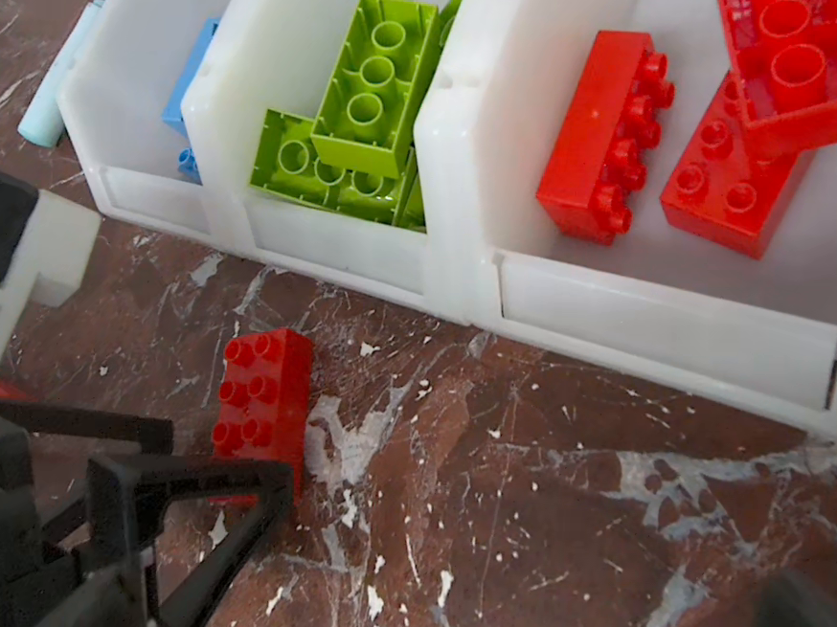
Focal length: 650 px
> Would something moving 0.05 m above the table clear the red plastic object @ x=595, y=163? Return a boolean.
true
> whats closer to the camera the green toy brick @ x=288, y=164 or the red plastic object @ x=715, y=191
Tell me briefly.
Going with the red plastic object.
